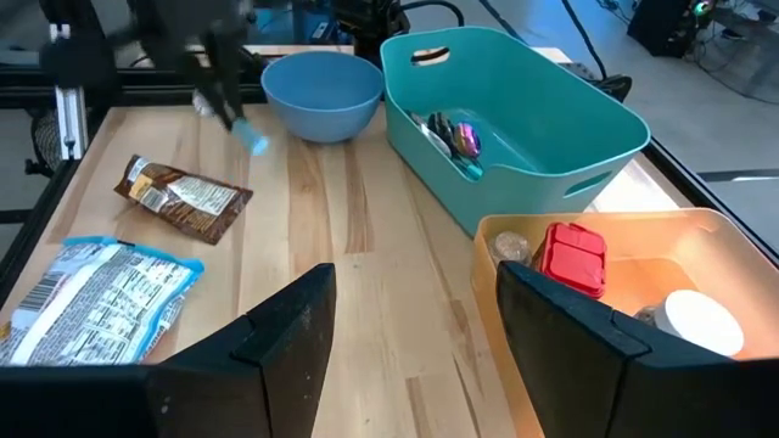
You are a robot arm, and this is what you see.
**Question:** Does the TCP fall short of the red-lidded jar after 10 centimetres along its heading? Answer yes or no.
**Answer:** yes

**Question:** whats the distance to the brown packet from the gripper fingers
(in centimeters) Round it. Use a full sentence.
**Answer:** The distance separating the brown packet from the fingertips is 37 centimetres.

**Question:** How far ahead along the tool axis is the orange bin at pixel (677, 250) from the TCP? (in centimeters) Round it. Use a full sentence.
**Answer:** Only counting the approach direction, the orange bin is forward of the fingertip plane by 28 centimetres.

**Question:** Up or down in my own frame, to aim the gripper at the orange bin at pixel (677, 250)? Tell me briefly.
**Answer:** The gripper should go down.

